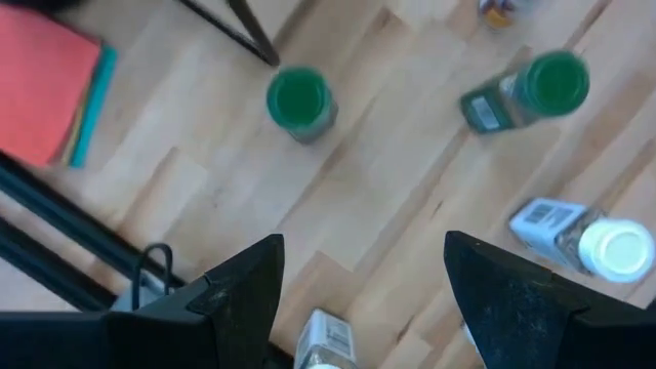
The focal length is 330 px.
[INFO] nearer to end effector the green jar at [299, 99] vs the white-capped jar at [323, 343]: the green jar
